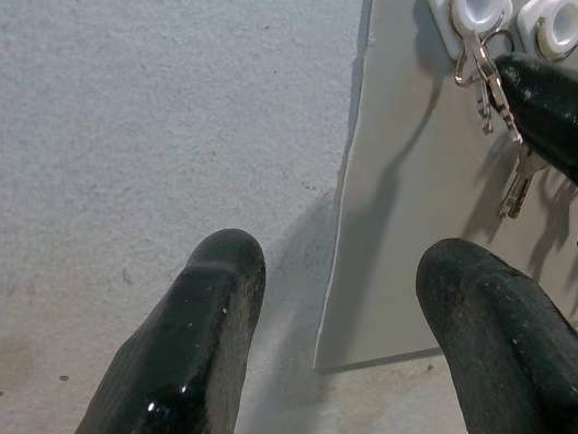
Looking at the surface at (x=367, y=252) and the surface at (x=137, y=47), what sits nearer the lens is the surface at (x=137, y=47).
By my estimate, the surface at (x=45, y=207) is 6.8 in from the camera.
Of the two, the surface at (x=473, y=433) and the surface at (x=500, y=103), the farther is the surface at (x=500, y=103).
